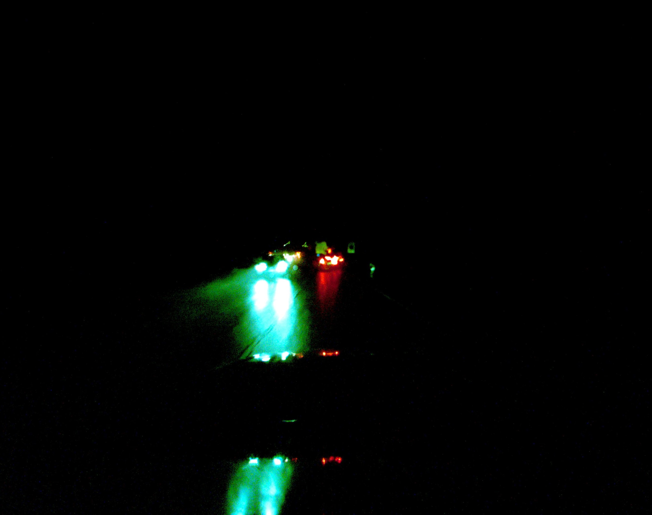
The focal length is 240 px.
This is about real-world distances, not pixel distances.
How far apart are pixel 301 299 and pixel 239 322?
9.71 ft

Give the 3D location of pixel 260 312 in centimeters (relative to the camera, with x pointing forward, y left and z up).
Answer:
(675, 195, -155)

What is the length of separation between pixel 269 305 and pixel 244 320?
1718 millimetres

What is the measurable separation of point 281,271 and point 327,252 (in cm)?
5210

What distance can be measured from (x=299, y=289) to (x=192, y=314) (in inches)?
205

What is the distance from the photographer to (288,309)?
23.4 feet

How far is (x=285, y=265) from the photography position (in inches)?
805

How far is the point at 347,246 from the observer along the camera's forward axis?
119 feet

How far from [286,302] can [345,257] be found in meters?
28.4

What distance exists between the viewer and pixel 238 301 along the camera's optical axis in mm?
8745

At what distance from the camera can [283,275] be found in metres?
20.1

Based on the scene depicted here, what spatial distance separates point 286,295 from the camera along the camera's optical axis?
31.9ft

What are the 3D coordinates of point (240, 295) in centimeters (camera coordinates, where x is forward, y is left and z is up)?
(1007, 372, -161)

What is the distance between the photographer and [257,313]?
6.66 m

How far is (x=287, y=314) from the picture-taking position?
6.44 metres

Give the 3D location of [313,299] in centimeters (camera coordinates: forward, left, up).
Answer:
(850, 60, -150)

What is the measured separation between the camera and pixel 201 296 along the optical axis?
1003cm
